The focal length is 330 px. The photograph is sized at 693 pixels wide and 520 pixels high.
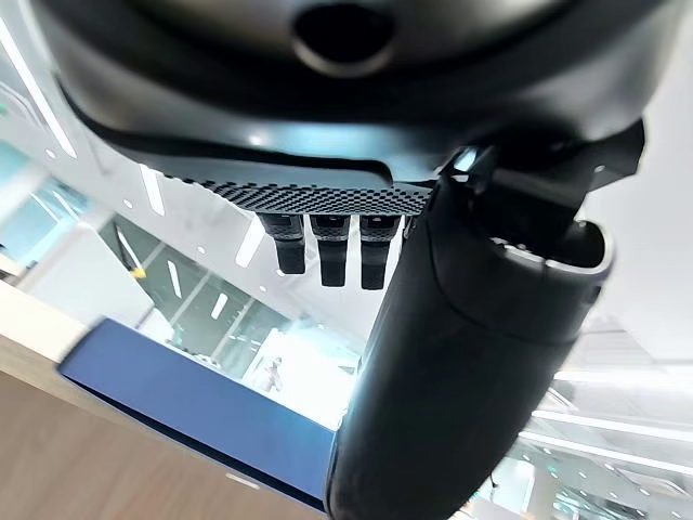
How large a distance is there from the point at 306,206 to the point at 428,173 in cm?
4.4

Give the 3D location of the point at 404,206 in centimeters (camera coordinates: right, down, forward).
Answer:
(1.2, -1.9, 9.2)

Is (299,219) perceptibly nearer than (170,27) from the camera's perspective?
No

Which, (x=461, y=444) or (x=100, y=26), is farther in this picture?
(x=461, y=444)

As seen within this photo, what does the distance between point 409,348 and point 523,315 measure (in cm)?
2.1

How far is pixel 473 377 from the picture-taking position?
2.47 inches

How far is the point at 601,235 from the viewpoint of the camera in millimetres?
56

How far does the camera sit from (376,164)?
0.063 meters

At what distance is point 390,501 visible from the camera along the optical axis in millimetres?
79

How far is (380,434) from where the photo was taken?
0.075 m

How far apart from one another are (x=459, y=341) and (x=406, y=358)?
0.037 ft

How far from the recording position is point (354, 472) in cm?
8.1

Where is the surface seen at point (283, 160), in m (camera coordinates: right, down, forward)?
(-0.015, -0.021, 0.061)

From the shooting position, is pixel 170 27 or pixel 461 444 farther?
pixel 461 444

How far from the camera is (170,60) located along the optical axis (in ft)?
0.146

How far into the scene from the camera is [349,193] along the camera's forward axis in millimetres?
85

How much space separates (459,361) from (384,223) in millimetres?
88

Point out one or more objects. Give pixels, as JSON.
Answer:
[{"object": "folder", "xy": [185, 406]}]
